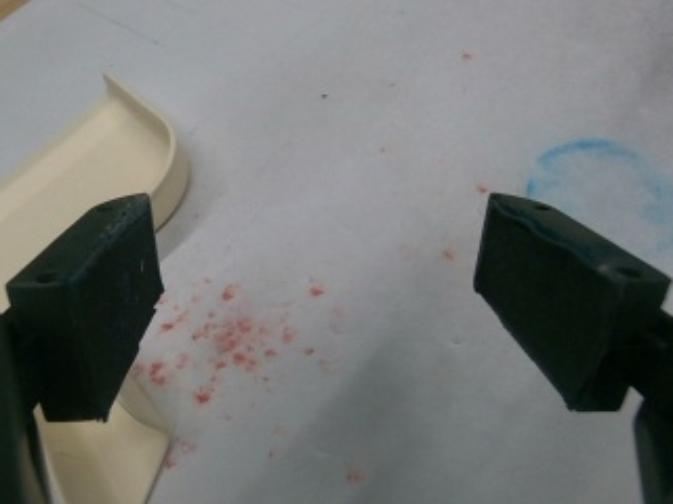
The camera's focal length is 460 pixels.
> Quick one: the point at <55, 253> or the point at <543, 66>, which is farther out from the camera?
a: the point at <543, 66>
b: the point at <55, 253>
a: the point at <543, 66>
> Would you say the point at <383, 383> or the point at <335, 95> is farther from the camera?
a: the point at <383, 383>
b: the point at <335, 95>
b: the point at <335, 95>
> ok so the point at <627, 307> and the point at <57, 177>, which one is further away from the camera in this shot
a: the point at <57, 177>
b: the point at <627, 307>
a: the point at <57, 177>
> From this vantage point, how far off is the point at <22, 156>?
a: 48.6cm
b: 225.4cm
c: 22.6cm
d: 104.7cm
c: 22.6cm
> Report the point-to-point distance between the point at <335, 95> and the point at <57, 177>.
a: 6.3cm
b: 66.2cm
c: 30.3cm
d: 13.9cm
d: 13.9cm
